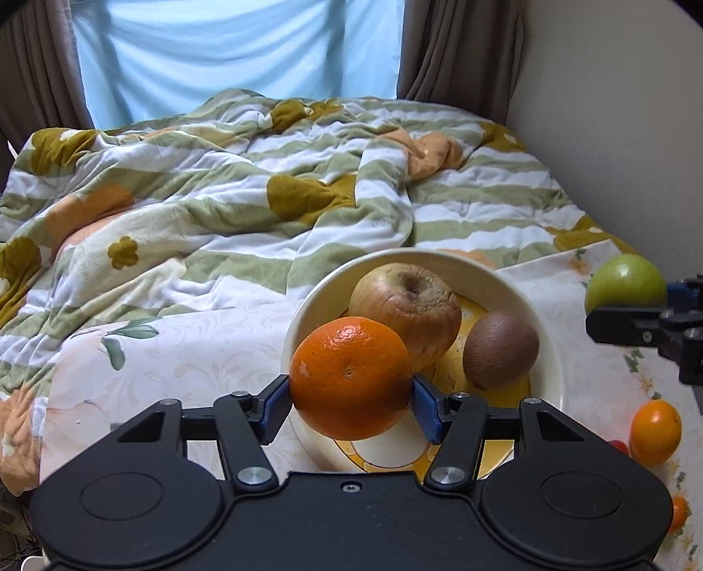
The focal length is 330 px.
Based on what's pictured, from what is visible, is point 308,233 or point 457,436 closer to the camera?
point 457,436

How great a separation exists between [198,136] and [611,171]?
1125mm

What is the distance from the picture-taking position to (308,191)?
1.866 feet

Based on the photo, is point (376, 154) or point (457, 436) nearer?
point (457, 436)

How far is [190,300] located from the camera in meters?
0.469

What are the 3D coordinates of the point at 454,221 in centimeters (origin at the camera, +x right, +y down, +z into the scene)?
(20.3, -17.0, 61.7)

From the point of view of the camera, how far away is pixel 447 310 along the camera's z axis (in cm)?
18.7

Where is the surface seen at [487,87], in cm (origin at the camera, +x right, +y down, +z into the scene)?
(54.6, -88.2, 101.7)

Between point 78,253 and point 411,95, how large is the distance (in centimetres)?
122.6

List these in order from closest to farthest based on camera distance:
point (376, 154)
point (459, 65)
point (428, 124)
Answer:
1. point (376, 154)
2. point (428, 124)
3. point (459, 65)

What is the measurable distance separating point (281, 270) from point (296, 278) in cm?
6.1

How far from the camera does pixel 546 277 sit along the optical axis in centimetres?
30.5

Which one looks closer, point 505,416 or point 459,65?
point 505,416

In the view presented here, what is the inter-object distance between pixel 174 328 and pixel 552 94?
121.2 cm

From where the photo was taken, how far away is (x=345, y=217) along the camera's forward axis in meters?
0.511

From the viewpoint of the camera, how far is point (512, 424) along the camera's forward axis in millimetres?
87

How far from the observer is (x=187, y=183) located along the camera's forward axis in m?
0.613

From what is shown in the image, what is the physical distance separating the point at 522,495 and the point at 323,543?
0.127ft

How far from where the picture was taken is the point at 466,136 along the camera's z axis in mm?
793

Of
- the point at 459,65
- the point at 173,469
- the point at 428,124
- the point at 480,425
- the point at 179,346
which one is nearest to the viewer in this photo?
the point at 173,469

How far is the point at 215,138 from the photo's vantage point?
0.707 meters

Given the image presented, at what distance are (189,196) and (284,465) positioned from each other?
0.580m

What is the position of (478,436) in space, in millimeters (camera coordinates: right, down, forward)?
(33, 33, 75)
